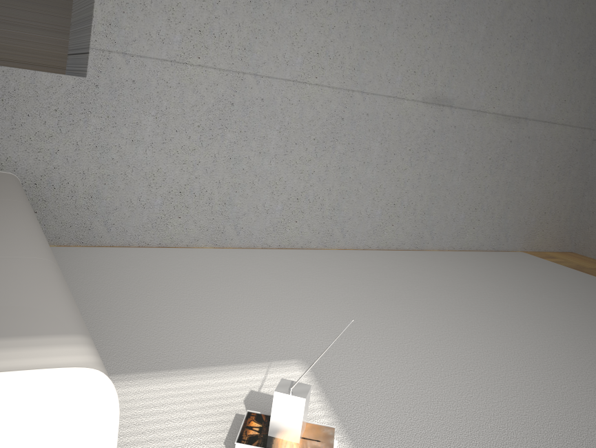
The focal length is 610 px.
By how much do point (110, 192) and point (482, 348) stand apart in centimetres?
229

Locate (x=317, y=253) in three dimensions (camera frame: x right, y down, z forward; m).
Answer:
(0.14, 0.21, 4.39)

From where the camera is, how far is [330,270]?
13.1ft

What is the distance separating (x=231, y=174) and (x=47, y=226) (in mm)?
1189

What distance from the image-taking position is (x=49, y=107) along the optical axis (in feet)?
11.3

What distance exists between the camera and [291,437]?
1741 mm

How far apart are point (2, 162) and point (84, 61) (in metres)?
0.76

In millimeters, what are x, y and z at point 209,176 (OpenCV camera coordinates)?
(-588, -314, 4004)

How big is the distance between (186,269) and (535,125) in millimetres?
3476

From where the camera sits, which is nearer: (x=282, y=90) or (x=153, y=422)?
(x=153, y=422)

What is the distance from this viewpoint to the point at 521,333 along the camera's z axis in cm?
329

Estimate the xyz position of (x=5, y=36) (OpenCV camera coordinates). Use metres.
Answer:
(-3.37, -2.14, 6.77)

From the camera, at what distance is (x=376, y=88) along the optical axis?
4.48 meters

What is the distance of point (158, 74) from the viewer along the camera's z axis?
3.69m

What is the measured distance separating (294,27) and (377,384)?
2.56 metres

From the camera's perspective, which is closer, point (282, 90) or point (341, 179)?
point (282, 90)

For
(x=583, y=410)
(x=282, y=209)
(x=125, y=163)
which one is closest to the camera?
(x=583, y=410)

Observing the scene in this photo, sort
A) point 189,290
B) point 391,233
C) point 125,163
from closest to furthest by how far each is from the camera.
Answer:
point 189,290
point 125,163
point 391,233

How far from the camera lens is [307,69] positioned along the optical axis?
4.17 meters

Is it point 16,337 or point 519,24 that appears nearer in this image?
point 16,337

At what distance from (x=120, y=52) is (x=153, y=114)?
1.38 feet

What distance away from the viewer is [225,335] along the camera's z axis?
2665 millimetres

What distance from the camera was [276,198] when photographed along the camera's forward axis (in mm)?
4287
